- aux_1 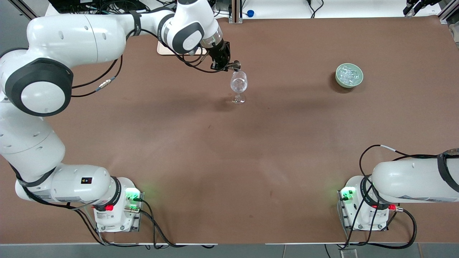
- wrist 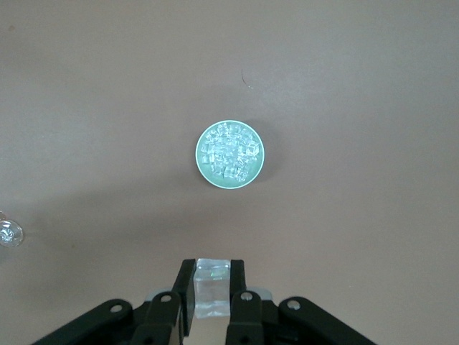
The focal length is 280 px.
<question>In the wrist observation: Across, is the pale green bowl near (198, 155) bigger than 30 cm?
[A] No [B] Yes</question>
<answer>A</answer>
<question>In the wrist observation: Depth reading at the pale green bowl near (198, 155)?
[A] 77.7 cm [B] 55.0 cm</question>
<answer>B</answer>
